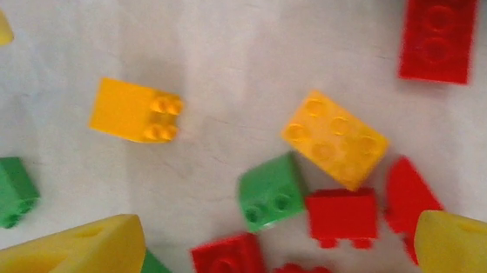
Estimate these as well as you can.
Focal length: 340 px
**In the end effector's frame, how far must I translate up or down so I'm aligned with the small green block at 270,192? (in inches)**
down: 1.7 in

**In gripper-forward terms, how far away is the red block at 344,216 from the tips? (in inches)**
2.0 in

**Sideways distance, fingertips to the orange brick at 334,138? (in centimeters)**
right: 2.9 cm

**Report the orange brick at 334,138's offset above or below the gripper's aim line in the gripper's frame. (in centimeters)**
down: 2.1 cm

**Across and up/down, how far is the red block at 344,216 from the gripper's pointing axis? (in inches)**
right: 1.2 in; down: 1.8 in

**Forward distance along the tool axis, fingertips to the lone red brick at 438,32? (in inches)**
3.7 in

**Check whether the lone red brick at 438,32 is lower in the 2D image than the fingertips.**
nope

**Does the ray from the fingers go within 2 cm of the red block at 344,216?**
nope

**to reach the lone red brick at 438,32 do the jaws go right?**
yep

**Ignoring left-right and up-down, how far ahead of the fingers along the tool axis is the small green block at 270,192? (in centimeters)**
6.5 cm

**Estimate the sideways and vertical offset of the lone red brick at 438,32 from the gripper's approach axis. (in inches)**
right: 3.1 in; up: 1.2 in

